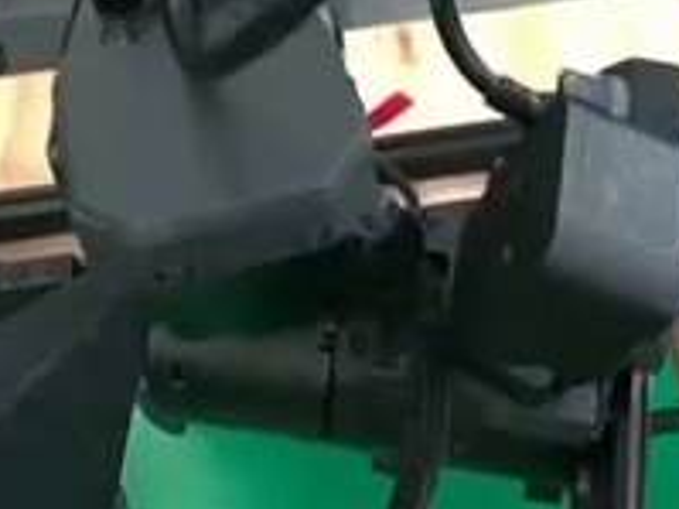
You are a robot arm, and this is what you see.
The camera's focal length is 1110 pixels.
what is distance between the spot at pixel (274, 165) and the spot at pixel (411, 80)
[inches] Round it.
In the real scene, the spot at pixel (274, 165) and the spot at pixel (411, 80) are separated by 18 inches, point to point.
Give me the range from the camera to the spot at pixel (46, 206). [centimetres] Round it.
Along the camera's viewing axis, the spot at pixel (46, 206) is 58 centimetres out.
